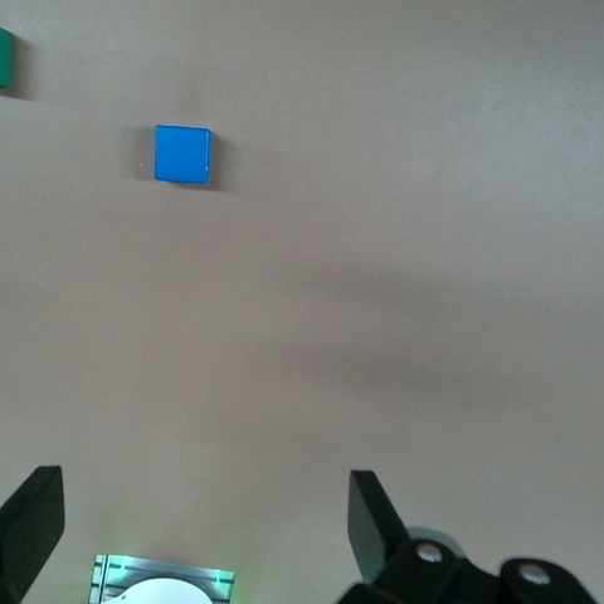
With the gripper not moving, is it right or left that the blue cube located at (183, 145) must go in the image to align with it?
Answer: right
i'm wondering: would 50 centimetres forward take the fingertips past the blue cube located at (183, 145)?
Answer: yes
